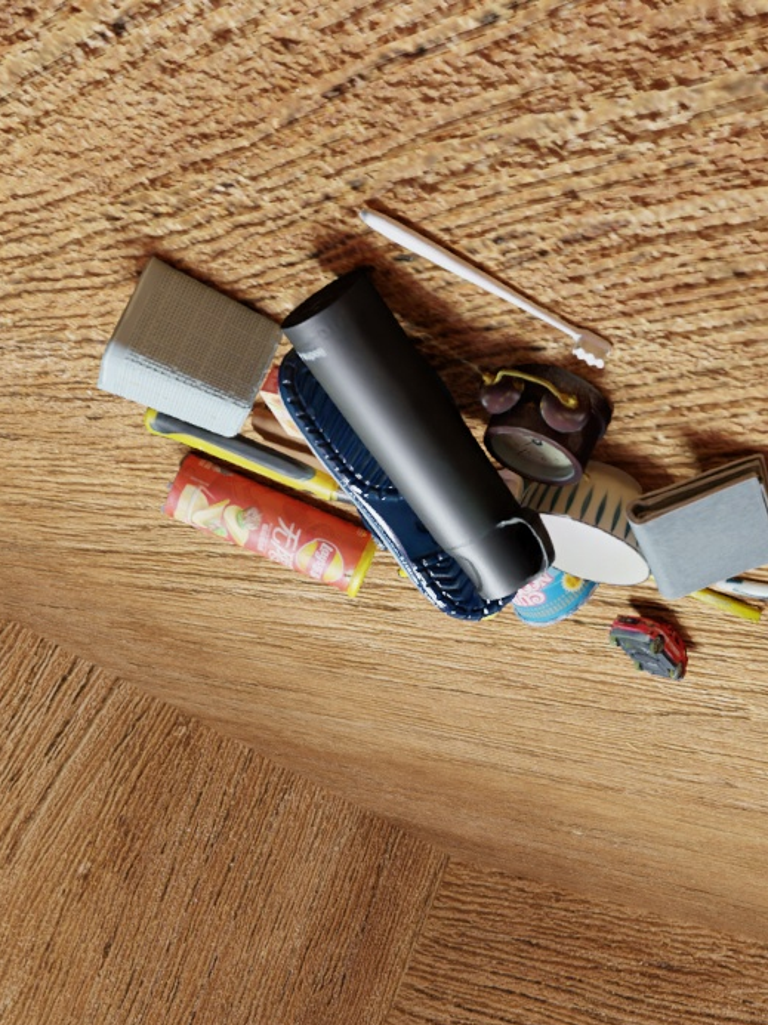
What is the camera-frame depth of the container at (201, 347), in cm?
103.1
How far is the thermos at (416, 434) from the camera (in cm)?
92.8
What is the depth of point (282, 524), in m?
1.349
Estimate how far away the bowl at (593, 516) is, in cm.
104.9
